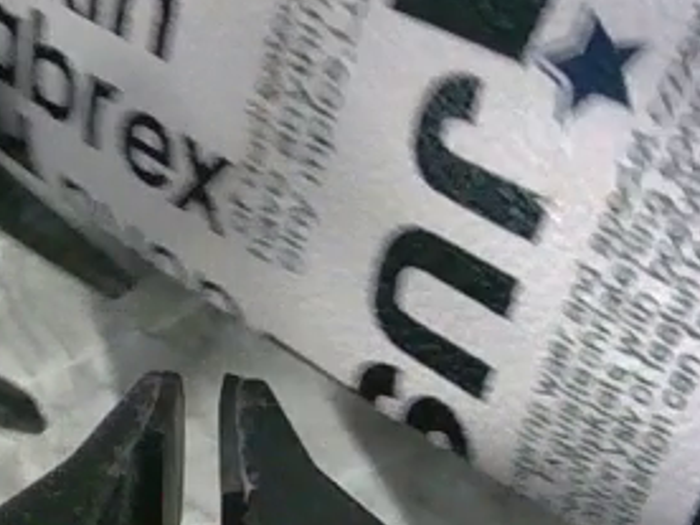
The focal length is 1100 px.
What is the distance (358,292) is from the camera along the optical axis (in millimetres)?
117

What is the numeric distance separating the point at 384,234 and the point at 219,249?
0.084ft

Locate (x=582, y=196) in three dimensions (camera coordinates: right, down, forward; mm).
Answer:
(20, -6, 98)

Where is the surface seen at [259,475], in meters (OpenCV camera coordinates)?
(-0.009, 0.020, 0.102)

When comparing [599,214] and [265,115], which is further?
[265,115]

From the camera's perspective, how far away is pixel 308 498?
9.6 centimetres

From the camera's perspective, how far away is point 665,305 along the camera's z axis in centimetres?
9.6

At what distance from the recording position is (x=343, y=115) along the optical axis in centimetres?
11.1

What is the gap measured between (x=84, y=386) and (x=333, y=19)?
0.110 m

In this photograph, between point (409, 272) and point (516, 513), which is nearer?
point (409, 272)

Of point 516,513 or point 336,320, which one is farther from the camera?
point 516,513

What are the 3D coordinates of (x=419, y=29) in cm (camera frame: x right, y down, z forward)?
(0.6, -2.2, 10.4)

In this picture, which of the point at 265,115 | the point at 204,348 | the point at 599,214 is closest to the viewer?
the point at 599,214

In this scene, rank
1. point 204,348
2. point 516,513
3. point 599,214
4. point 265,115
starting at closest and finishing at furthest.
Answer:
point 599,214
point 265,115
point 516,513
point 204,348

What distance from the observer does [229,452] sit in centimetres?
11.7

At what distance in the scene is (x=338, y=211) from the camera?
0.115m

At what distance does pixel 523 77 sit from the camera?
9.9 centimetres

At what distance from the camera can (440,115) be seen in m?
0.104

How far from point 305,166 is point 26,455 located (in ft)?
0.393

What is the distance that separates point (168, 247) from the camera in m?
0.136

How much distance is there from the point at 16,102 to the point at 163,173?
3.0 cm
